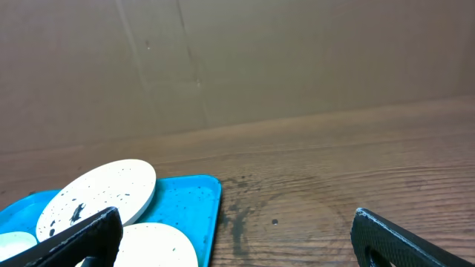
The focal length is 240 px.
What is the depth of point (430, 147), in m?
0.400
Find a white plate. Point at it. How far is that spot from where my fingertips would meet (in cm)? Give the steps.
Where the fingertips would meet: pixel (234, 220), depth ≈ 9.5 cm
White plate: pixel (100, 192), depth ≈ 42.9 cm
Forward = object depth - fingertip depth = 42.9 - 9.5 = 33.4 cm
Right of the fingertips ≈ -24.2 cm
Down from the fingertips ≈ 7.3 cm
Distance = sqrt(forward^2 + right^2 + down^2) = sqrt(33.4^2 + (-24.2)^2 + 7.3^2) = 41.9 cm
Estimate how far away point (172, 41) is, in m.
0.569
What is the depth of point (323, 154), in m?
0.442
